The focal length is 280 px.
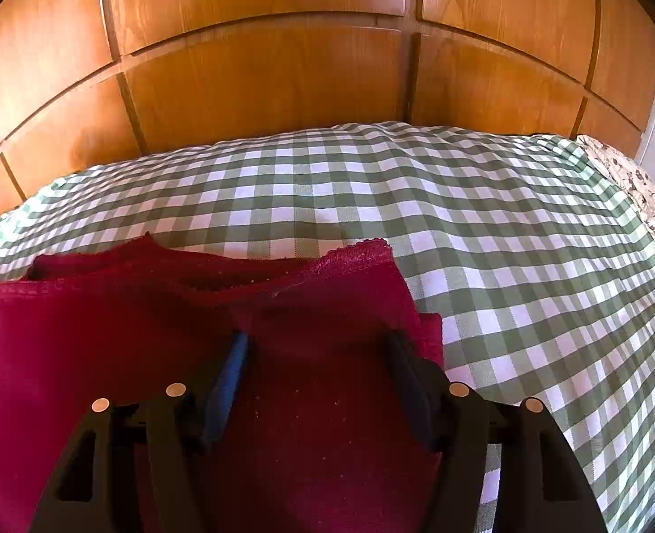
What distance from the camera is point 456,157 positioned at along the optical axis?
0.780 ft

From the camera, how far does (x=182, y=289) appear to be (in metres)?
0.127

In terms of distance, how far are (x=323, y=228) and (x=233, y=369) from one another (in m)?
0.104

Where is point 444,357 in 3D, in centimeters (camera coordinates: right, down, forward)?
(5.6, 4.3, 11.8)

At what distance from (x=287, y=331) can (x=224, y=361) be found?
34 millimetres

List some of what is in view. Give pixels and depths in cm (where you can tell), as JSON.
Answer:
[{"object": "wooden panelled wall", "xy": [264, 81], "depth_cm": 28.5}, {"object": "floral-patterned fabric", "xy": [635, 188]}, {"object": "green-and-white checked cloth", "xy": [474, 220], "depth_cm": 18.3}]

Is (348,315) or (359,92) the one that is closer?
(348,315)

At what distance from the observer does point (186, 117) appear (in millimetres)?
301

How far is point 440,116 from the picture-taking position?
0.338m

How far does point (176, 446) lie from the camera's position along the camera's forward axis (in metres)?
0.050

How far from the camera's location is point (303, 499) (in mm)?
75

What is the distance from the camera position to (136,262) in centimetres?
13.9

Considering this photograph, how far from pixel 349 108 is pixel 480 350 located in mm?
330

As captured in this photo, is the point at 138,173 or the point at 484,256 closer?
the point at 484,256

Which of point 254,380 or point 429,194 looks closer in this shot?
point 254,380

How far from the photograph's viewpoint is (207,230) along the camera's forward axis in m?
0.169

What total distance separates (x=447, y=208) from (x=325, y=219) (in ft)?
0.302

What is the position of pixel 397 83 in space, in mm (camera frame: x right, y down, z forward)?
(94, -242, 301)
